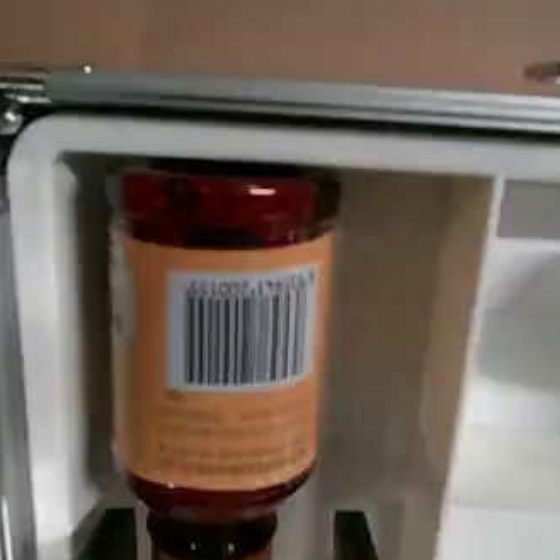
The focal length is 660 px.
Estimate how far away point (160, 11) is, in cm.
21.3
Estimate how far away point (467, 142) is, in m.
0.11
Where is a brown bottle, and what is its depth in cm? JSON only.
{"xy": [222, 249], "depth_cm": 10.7}
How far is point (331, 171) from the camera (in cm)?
13.4
